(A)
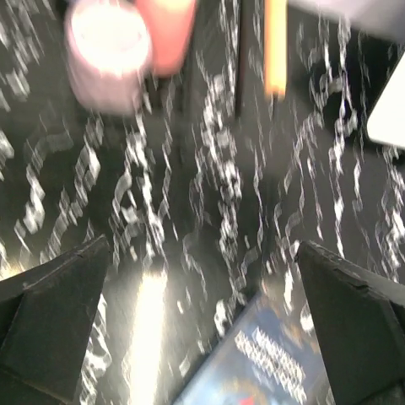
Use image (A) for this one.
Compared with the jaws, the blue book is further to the right in the image.
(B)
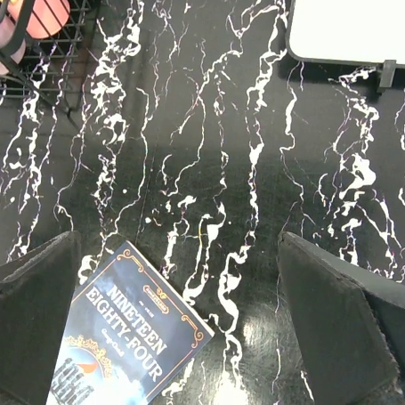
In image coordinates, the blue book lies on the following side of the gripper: left.
